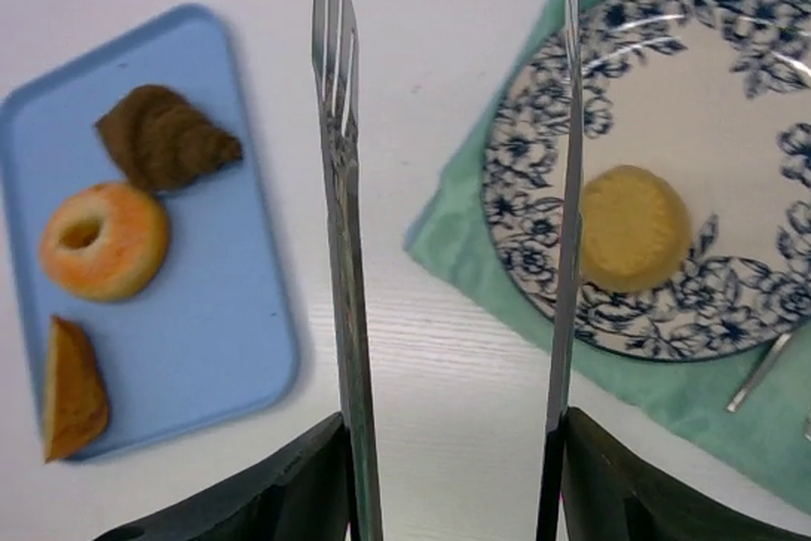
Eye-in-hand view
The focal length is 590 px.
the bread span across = 2 in
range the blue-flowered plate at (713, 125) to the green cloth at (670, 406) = 6 in
